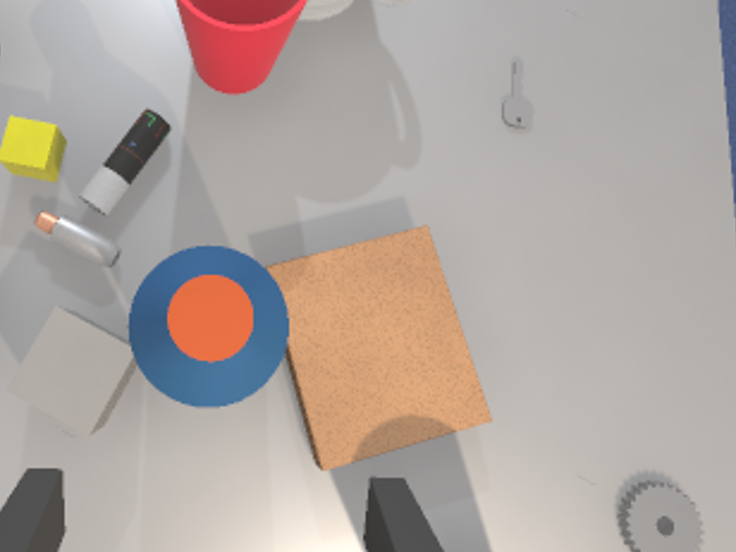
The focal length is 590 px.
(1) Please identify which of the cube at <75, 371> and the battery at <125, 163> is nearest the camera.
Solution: The cube, it seems.
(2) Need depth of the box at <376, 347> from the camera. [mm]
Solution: That's 359 mm.
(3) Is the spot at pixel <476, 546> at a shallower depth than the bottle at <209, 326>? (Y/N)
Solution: N
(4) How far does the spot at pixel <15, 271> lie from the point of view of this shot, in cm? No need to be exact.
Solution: It's about 33 cm away.
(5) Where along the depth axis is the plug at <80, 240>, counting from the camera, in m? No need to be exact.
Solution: The depth is 0.32 m.
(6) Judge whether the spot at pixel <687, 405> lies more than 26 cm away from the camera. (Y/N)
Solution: Y
